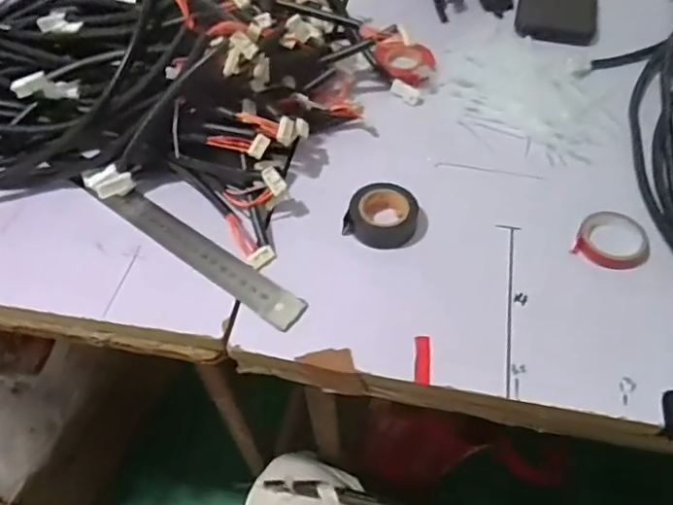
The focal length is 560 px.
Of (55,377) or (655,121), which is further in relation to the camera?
(55,377)

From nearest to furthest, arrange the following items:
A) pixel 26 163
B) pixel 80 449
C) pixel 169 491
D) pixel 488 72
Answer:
1. pixel 26 163
2. pixel 488 72
3. pixel 80 449
4. pixel 169 491

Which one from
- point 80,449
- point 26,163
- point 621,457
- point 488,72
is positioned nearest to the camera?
point 26,163

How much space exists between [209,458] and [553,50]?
3.114ft

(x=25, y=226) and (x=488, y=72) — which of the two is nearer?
(x=25, y=226)

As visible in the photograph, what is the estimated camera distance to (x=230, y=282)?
0.397m

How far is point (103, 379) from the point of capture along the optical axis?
0.960m

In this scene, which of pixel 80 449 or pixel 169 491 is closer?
pixel 80 449

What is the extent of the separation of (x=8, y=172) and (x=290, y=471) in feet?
1.279

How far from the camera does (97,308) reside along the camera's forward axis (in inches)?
15.33

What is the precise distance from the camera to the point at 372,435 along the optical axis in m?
0.855

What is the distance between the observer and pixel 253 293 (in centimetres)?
39.0

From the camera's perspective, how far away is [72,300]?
0.394 meters

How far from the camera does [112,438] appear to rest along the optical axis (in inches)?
39.31

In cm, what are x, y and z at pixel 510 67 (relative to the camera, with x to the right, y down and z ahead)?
(16.4, -17.4, 52.4)

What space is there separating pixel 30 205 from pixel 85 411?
61.5cm

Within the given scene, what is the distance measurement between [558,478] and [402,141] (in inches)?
28.35

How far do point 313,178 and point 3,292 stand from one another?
0.248 meters

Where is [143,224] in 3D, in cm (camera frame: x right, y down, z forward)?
(-14.9, -2.1, 42.9)

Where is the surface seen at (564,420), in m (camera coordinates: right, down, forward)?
(0.143, 0.105, 0.349)

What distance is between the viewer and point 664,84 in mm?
498

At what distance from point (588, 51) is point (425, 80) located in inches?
6.31

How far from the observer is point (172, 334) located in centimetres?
39.1
